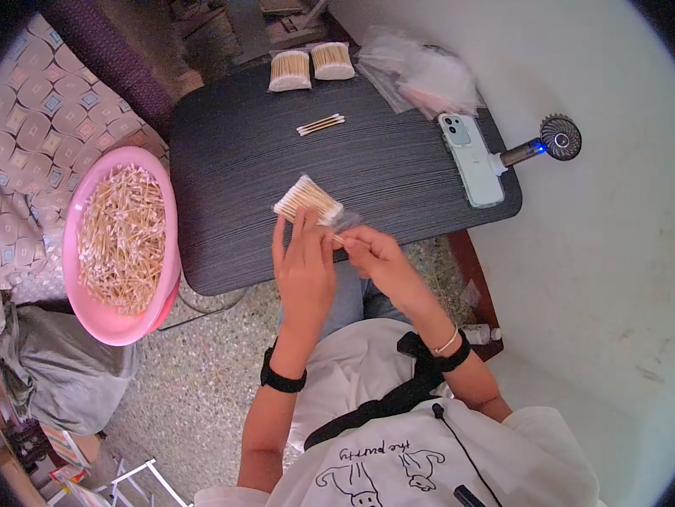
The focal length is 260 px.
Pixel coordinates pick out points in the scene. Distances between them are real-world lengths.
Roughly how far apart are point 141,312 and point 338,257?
344 mm

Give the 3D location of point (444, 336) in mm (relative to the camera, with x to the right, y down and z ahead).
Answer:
(131, 100, 286)

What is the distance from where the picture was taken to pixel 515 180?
0.369m

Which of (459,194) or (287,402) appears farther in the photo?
(459,194)

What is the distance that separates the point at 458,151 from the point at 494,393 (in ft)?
1.245

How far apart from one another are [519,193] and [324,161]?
13.50 inches

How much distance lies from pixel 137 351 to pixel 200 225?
0.894 metres

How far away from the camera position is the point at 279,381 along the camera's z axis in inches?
11.33

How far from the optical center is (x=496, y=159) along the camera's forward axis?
1.175ft

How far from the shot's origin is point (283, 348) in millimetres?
294

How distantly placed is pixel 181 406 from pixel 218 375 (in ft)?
0.932

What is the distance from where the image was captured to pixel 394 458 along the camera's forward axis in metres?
0.207

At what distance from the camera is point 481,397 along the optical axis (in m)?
0.294

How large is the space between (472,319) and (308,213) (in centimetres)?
78.3

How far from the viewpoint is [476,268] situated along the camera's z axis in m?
0.733

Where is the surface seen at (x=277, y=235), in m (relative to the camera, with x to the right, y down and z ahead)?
(-0.072, -0.021, 0.303)

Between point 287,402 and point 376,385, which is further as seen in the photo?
point 376,385

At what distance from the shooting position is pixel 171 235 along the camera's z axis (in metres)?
0.305

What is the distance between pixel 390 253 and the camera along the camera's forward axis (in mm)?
294

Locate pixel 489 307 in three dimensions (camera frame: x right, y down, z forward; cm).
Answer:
(49.3, 16.9, 72.3)
